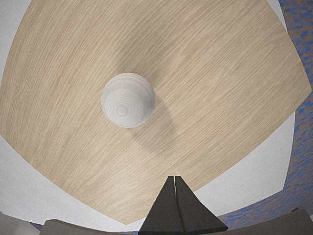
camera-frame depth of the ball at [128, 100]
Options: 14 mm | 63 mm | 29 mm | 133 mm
133 mm
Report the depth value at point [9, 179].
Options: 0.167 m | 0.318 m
0.318 m
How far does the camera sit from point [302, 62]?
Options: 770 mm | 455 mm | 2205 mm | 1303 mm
770 mm
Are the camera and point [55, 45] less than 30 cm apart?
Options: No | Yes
Yes
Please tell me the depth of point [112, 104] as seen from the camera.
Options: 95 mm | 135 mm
135 mm
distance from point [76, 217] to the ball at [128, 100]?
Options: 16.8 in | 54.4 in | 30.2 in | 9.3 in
16.8 in
